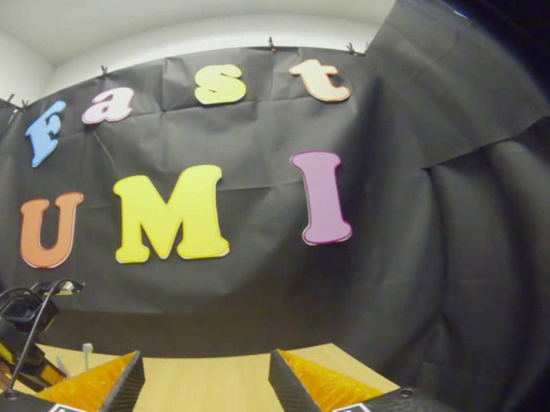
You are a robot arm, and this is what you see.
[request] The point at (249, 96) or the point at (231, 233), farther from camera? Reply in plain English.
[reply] The point at (249, 96) is the more distant one.
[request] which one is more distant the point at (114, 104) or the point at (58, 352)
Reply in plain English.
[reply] The point at (114, 104).
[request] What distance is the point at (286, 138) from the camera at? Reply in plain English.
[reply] The camera is 81.3 cm from the point at (286, 138).
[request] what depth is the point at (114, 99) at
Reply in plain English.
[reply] That's 86.2 cm.
